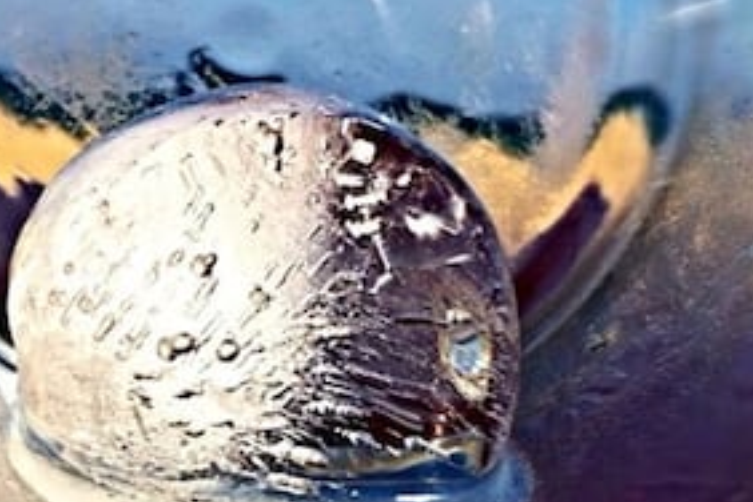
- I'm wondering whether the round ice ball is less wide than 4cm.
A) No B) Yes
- B
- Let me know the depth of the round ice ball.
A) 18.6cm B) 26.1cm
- A
